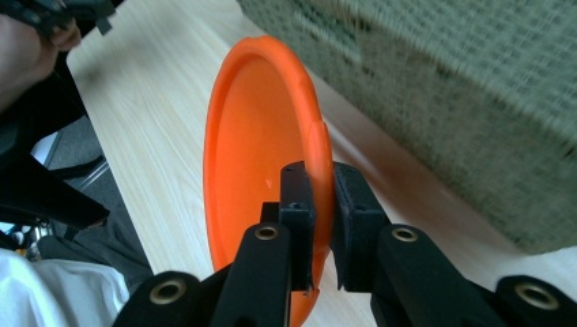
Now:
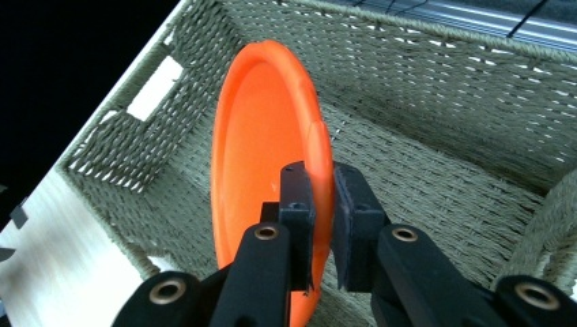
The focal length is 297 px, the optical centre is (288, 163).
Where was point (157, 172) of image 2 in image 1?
out of view
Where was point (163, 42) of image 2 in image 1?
out of view
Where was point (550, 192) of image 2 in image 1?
out of view
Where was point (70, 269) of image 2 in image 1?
[151, 71]
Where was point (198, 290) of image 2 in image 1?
on the gripper
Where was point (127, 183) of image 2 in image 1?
out of view
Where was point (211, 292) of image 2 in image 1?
on the gripper
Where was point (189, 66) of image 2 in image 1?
out of view
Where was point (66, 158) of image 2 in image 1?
out of view
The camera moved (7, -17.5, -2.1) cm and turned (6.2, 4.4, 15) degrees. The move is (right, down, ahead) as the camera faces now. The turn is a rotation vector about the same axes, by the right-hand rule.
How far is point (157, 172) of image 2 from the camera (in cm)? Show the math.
Match in image 1: out of view, so can't triangulate
Depth ≈ 39.6 cm
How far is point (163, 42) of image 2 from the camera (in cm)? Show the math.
Match in image 1: out of view, so can't triangulate
Depth ≈ 32.6 cm
